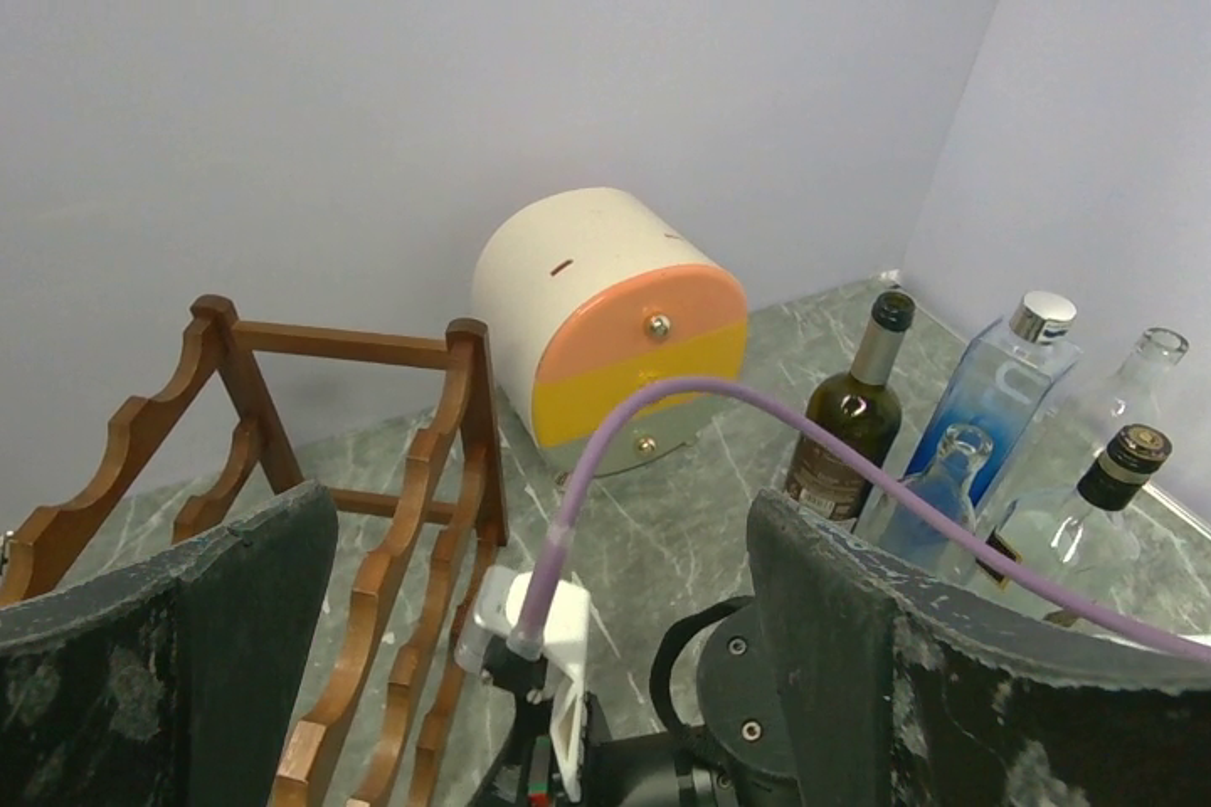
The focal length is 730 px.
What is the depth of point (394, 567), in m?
0.409
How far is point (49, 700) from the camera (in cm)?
6.5
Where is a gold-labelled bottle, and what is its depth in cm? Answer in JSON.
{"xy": [851, 407], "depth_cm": 57.1}
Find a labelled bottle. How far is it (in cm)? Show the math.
Position in the image: (1020, 357)
Edge pixels: (958, 366), (1031, 416)
Span in the image = sqrt((1031 - 958)^2 + (416 - 366)^2) = 88 px
Real span ≈ 5.9 cm
Depth = focal length * real span / span in the image = 730 * 5.9 / 88 = 48.9 cm
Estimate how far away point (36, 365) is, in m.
0.653
